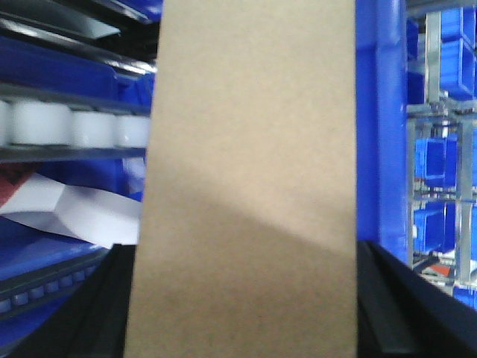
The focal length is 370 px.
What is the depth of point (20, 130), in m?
0.225
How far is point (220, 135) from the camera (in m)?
0.090
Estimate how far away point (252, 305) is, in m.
0.083
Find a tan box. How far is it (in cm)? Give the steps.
Position in the image: (250, 149)
Opposite edges: (147, 179), (355, 179)
Size in the image = 355 - 147 = 208 px
True size: about 5.1 cm
Depth = focal length * true size / size in the image = 370 * 5.1 / 208 = 9.1 cm
